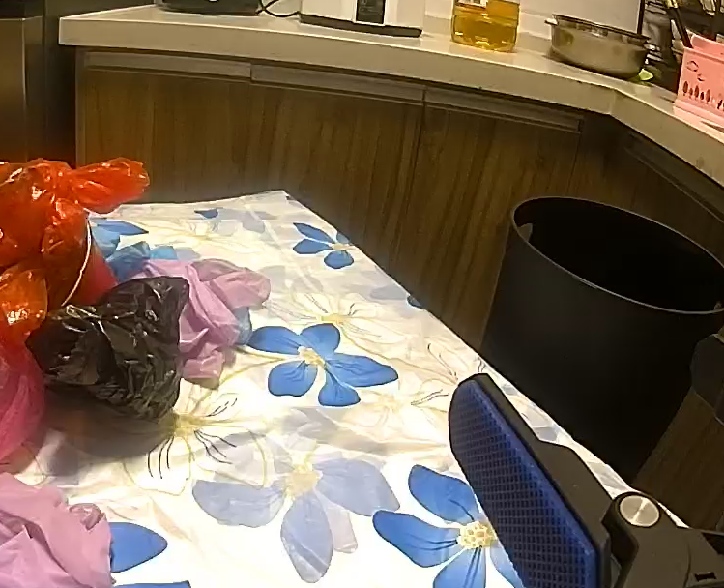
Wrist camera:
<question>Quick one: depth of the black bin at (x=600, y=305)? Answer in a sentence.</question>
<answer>Relative to the camera, the black bin at (x=600, y=305) sits at a depth of 41.0 cm.</answer>
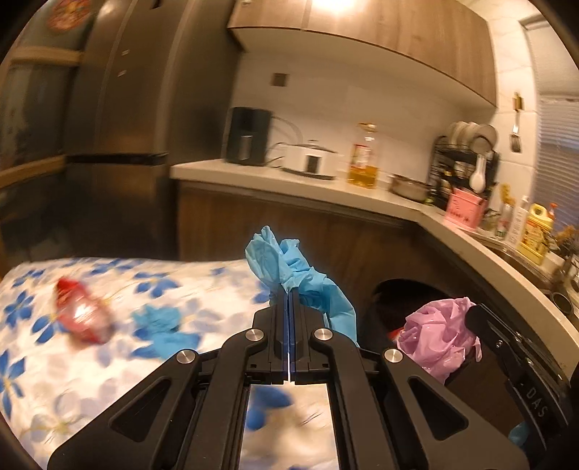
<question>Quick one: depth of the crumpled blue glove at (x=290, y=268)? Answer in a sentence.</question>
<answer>Relative to the camera, the crumpled blue glove at (x=290, y=268) sits at a depth of 13.3 cm.</answer>
